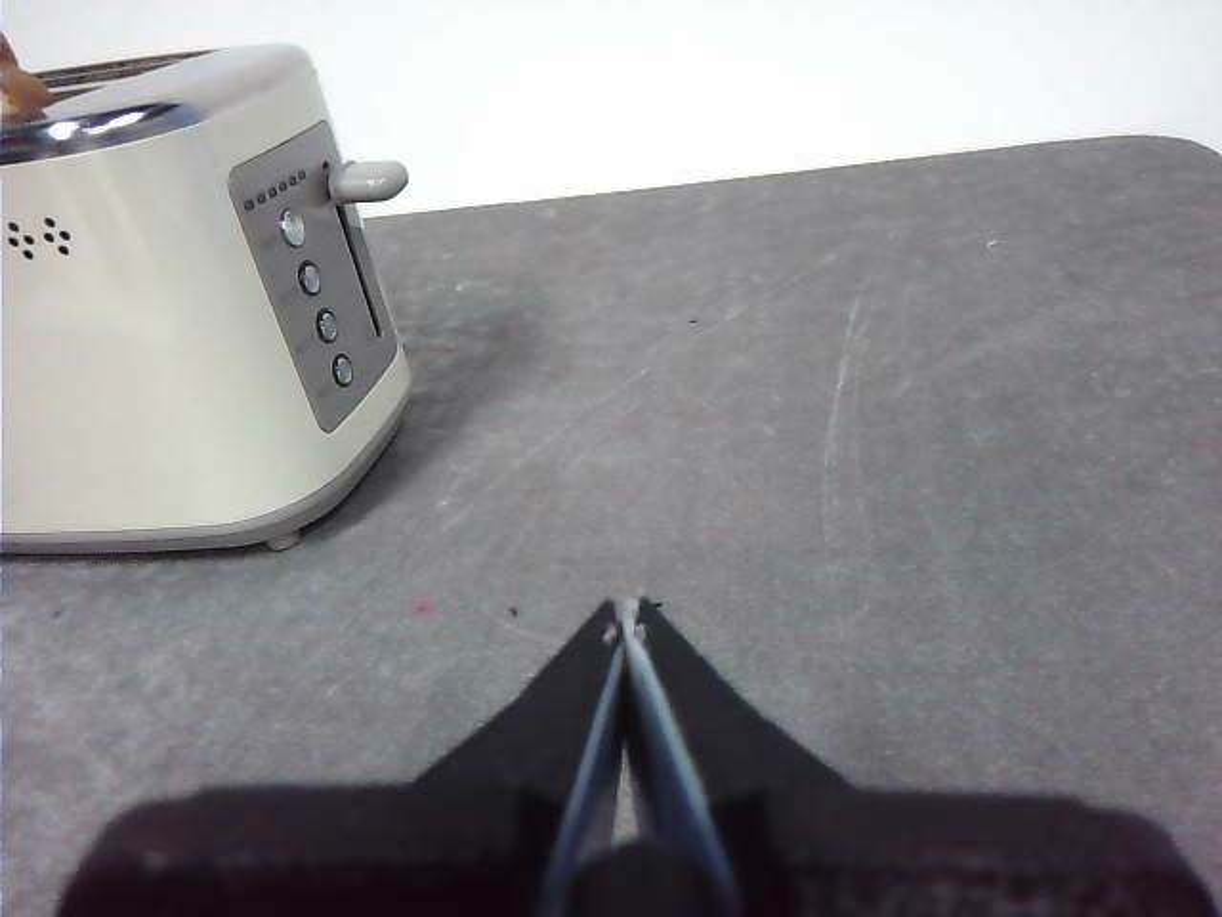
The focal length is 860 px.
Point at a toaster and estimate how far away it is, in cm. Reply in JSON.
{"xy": [205, 363], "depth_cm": 31.7}
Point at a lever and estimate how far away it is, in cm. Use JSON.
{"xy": [358, 182], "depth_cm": 35.3}
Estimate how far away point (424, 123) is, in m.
0.745
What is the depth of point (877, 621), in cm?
28.9
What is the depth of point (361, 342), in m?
0.386
